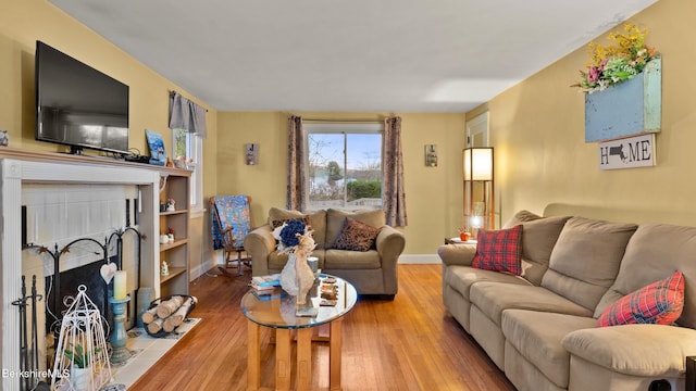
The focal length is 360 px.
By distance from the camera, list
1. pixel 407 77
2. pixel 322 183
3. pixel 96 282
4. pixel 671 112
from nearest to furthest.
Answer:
1. pixel 671 112
2. pixel 96 282
3. pixel 407 77
4. pixel 322 183

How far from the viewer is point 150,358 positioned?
8.19 feet

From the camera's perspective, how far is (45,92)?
7.05 ft

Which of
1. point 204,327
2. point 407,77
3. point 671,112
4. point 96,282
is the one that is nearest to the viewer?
point 671,112

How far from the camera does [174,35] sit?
9.15 ft

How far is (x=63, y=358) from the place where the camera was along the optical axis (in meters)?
2.11

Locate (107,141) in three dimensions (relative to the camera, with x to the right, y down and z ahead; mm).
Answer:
(-1826, -408, 2705)

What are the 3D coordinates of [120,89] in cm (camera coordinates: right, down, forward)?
(-183, -85, 287)

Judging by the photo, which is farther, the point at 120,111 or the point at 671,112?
the point at 120,111

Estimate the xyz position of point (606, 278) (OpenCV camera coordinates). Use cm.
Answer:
(162, 52, 223)

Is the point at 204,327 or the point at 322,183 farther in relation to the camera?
the point at 322,183

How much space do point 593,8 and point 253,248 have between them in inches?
136

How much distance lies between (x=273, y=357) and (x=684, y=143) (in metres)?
2.97

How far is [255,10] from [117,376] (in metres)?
2.54

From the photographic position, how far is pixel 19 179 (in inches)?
71.1

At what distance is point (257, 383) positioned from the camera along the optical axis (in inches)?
83.7

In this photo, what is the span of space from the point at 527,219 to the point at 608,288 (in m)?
1.16

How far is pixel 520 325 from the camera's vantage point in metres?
1.99

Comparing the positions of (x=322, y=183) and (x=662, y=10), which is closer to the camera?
(x=662, y=10)

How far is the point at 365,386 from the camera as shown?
2223 millimetres

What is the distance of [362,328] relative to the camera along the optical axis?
311 cm

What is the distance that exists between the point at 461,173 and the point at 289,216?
2.87 metres

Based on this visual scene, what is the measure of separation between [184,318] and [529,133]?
3.87 m
